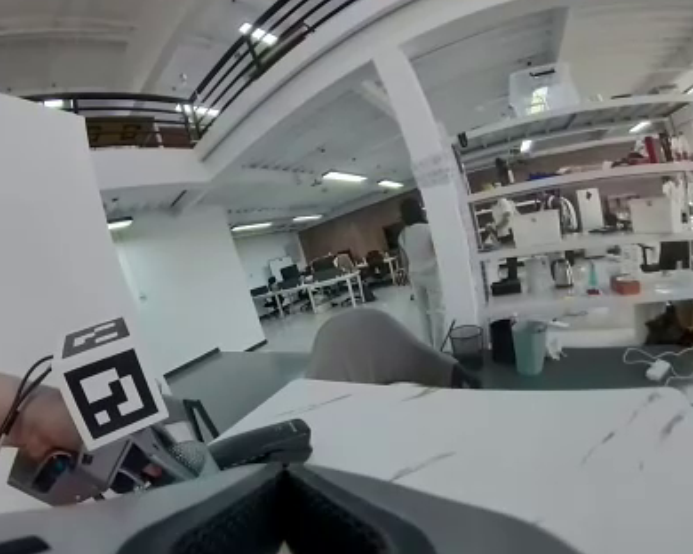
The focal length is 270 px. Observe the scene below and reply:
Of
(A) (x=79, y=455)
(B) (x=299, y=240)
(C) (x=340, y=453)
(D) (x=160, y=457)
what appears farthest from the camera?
(B) (x=299, y=240)

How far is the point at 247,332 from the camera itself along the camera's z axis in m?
4.459

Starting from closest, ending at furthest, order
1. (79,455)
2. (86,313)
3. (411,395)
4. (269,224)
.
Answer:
(79,455)
(411,395)
(86,313)
(269,224)

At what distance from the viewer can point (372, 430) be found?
35.5 centimetres

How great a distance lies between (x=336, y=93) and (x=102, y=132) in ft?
9.023

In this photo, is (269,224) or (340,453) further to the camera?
(269,224)

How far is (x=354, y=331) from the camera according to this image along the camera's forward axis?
2.873 ft

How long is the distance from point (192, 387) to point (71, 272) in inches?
103.38

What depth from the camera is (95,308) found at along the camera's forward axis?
2.588ft

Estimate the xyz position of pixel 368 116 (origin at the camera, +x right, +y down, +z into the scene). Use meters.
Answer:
(0.338, -2.031, 3.331)

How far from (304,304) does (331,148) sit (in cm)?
353.7

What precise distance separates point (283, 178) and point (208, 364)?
3.211 meters

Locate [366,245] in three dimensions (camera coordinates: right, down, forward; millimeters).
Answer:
(489, -740, 6575)

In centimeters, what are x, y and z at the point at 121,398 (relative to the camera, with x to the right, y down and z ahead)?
(-14.7, 7.6, 12.4)

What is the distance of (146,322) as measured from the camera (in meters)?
3.118

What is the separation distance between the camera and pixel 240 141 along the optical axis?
268.4 cm

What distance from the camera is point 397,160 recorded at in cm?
535.4

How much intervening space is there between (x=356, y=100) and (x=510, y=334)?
2758 millimetres

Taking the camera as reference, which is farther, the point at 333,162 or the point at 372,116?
the point at 333,162

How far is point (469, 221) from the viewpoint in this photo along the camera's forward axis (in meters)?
1.951

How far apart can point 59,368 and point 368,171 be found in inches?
225.99

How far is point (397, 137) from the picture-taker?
4197 millimetres

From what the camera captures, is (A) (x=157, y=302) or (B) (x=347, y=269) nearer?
(A) (x=157, y=302)
